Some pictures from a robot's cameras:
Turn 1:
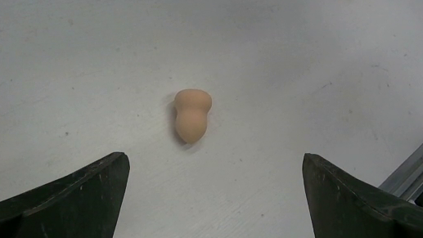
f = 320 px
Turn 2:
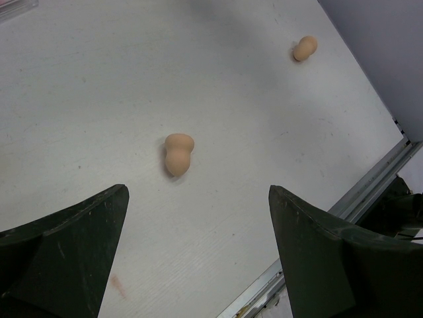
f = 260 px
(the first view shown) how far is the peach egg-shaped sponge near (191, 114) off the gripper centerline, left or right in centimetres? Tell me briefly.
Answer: It comes to 2.9 centimetres left.
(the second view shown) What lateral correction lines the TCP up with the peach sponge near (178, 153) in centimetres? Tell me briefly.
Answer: Close to 3.2 centimetres left.
